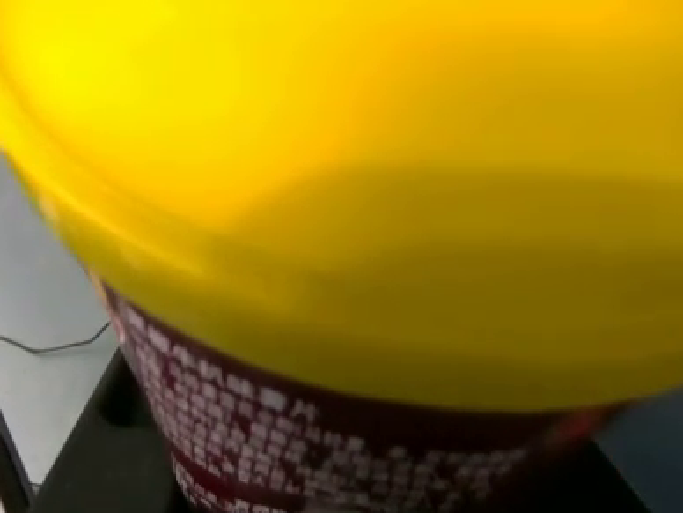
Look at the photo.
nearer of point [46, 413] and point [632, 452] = point [632, 452]
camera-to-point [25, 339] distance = 1274 millimetres
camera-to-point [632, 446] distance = 281 millimetres
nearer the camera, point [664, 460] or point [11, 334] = point [664, 460]
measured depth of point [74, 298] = 1342 millimetres
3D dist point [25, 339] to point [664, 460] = 1341 millimetres
